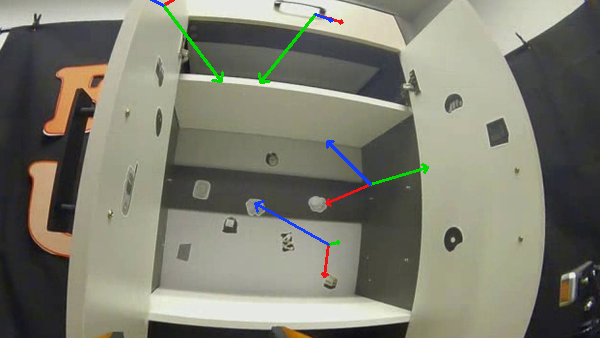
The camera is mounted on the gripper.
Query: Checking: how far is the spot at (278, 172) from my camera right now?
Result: 70.6 centimetres
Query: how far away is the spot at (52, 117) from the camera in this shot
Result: 76.5 centimetres
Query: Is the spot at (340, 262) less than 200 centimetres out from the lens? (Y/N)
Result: Y
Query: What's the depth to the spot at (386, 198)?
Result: 65.8 centimetres
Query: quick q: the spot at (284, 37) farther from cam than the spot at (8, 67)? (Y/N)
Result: N
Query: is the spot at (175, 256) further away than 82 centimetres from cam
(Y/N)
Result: N
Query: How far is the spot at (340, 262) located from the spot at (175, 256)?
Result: 38.9 centimetres
